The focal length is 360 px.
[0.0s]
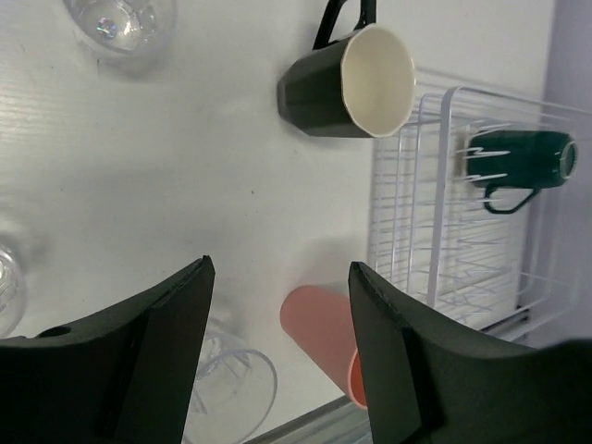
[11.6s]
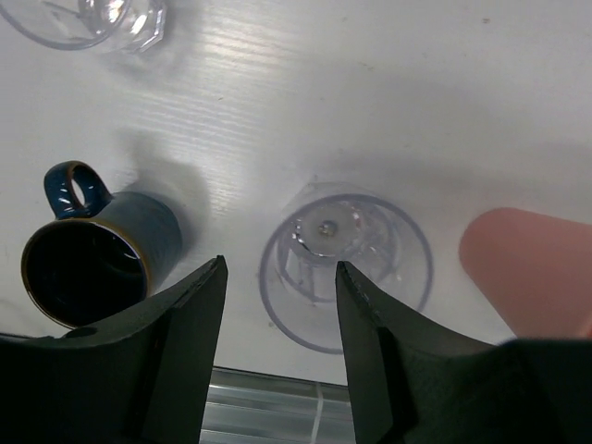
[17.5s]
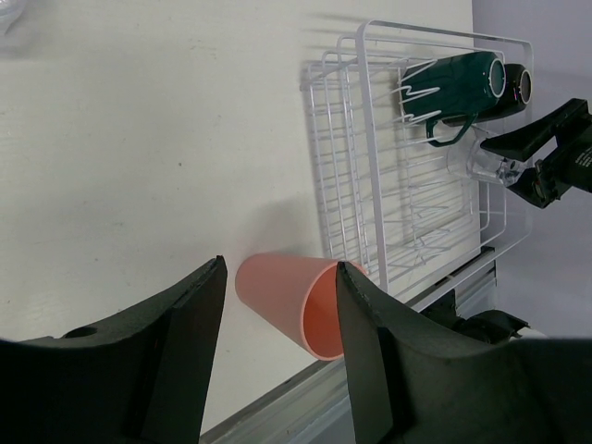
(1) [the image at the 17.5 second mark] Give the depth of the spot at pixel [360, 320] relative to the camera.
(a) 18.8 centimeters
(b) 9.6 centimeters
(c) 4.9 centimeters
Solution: b
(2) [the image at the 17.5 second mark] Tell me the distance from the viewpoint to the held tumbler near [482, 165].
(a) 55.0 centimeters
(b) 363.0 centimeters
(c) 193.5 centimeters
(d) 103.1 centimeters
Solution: a
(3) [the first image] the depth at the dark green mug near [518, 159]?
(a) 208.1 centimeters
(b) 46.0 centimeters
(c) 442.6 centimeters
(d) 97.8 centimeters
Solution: b
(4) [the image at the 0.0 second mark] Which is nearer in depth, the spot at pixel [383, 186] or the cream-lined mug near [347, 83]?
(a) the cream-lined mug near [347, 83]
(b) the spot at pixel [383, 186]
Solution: a
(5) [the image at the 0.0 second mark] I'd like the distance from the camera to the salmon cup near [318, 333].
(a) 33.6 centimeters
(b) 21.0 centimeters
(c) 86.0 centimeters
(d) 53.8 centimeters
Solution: a
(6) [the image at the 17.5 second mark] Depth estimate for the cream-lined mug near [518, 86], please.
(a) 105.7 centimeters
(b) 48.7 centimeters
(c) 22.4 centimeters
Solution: b
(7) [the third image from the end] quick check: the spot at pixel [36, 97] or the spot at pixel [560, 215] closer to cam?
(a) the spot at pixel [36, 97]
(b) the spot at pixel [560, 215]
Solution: a
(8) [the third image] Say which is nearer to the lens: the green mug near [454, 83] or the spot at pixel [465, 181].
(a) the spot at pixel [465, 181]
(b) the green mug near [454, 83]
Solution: b
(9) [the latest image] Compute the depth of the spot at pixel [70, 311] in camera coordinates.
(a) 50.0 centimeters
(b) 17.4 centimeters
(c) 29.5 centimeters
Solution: c
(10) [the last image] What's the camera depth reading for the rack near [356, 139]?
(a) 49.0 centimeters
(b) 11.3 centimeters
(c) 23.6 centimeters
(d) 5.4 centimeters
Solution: a
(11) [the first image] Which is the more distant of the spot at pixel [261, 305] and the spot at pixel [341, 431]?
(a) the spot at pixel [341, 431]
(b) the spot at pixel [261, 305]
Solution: a
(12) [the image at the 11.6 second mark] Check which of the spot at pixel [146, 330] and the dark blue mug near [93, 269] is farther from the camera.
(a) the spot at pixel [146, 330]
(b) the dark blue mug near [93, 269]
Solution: b
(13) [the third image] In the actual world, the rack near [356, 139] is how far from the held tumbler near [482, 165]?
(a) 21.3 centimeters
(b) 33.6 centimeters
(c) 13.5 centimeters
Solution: a
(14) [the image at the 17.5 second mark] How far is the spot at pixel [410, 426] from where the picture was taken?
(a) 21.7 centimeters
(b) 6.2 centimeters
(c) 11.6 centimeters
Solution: b
